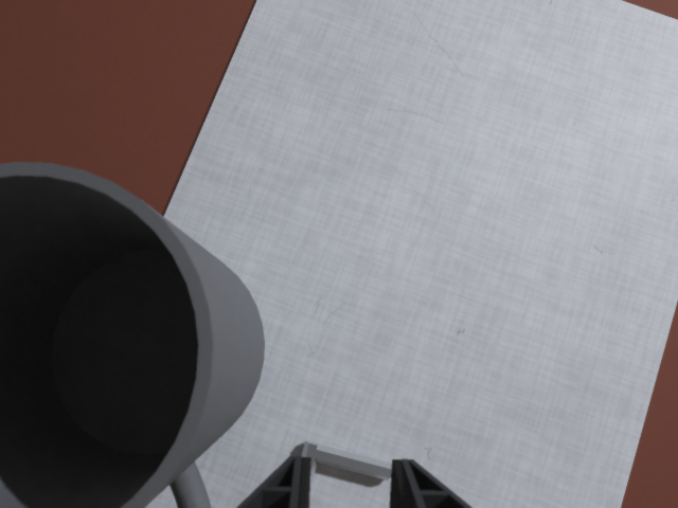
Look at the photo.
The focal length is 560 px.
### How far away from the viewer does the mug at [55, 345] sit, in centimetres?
20.9 centimetres

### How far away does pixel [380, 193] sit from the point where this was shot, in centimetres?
22.5 centimetres

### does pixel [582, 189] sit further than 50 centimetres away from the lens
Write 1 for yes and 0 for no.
0

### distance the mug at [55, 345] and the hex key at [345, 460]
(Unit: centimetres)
11.6 centimetres

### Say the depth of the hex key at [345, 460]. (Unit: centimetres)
20.4 centimetres

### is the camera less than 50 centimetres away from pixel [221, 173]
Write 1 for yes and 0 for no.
1

